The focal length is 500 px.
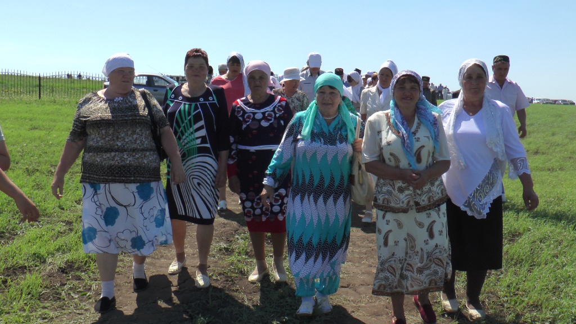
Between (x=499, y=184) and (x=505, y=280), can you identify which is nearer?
(x=499, y=184)

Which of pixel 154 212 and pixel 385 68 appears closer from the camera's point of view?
pixel 154 212

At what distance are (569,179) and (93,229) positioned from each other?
30.5 feet

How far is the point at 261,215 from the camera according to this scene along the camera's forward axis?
164 inches

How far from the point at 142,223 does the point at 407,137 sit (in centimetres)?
203

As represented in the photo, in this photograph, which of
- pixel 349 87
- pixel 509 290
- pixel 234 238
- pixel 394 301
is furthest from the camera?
pixel 349 87

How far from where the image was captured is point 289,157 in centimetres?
367

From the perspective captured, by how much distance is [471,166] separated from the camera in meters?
3.58

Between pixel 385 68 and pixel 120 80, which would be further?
pixel 385 68

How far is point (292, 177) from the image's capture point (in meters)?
3.81

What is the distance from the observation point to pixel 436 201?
3.39 metres

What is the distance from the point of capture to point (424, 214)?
337 cm

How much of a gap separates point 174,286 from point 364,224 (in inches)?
109

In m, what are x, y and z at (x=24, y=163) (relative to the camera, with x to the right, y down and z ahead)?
(-4.32, 0.02, 8.27)

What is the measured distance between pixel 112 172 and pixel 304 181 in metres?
1.39

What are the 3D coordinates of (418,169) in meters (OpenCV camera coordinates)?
(0.87, 0.05, 3.36)

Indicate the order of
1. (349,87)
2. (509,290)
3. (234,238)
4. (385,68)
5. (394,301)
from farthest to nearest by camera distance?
(349,87), (385,68), (234,238), (509,290), (394,301)

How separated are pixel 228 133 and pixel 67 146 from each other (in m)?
1.23

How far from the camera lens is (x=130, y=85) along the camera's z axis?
373cm

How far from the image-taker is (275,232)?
4234 mm

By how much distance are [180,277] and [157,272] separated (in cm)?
27

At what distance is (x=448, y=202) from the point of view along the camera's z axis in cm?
378

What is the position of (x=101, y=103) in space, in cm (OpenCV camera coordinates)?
(-135, -42, 365)
